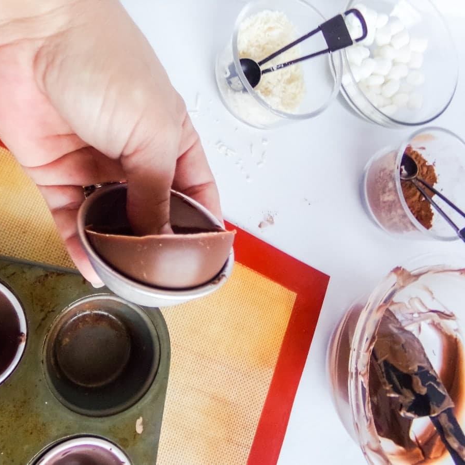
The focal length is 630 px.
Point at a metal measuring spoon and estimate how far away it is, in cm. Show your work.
Pixel: (330, 37)
Opposite edges: (229, 81), (365, 21)
Apparent size = √((365 - 229)² + (81 - 21)²) = 149 px
Real size ≈ 9.3 cm
Depth = focal length · real size / apparent size = 630 · 9.3 / 149 = 39.3 cm
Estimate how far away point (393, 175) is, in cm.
39.4
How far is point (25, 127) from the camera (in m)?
0.340
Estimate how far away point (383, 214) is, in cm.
41.3
